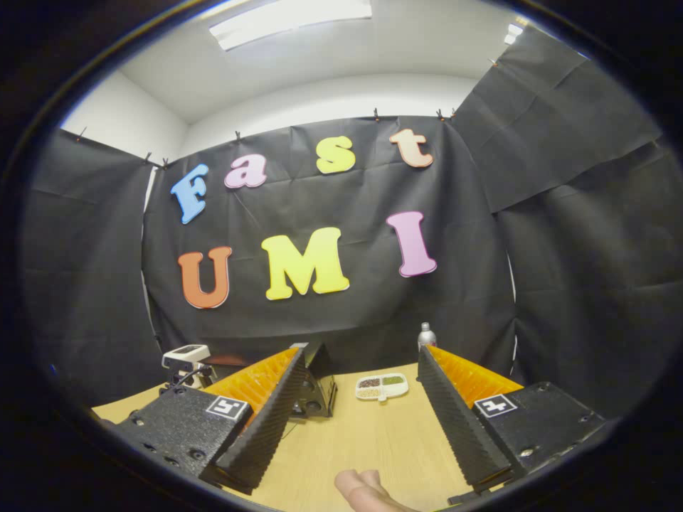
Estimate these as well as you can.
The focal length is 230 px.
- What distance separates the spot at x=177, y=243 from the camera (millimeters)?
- Close to 919 millimeters.
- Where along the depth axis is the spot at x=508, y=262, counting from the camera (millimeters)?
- It's roughly 791 millimeters from the lens.
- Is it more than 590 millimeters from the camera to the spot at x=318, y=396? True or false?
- false
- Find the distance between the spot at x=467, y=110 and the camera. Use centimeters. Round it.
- It's 81 centimeters away.
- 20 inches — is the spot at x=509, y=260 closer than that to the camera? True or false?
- false
